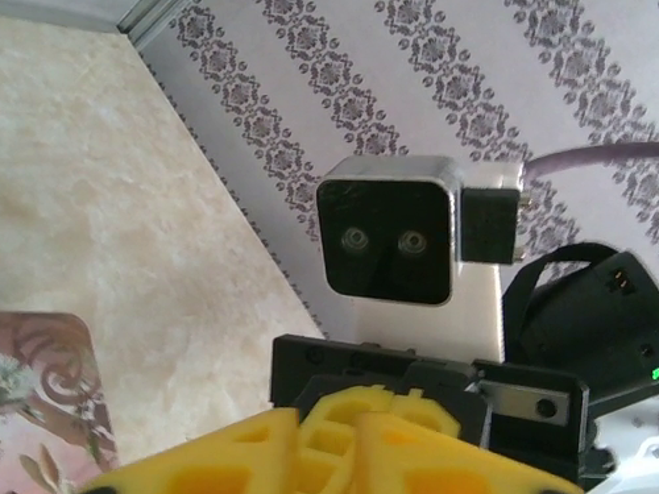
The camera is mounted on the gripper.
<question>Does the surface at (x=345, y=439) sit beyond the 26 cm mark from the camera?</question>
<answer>no</answer>
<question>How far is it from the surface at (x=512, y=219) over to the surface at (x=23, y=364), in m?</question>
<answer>0.279 m</answer>
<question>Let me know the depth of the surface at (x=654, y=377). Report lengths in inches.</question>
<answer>8.3 in</answer>
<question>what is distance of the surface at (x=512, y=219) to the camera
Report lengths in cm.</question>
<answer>15.0 cm</answer>
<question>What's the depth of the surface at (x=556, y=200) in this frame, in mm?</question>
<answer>692 mm</answer>
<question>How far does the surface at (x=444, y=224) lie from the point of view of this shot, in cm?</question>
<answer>15.0 cm</answer>
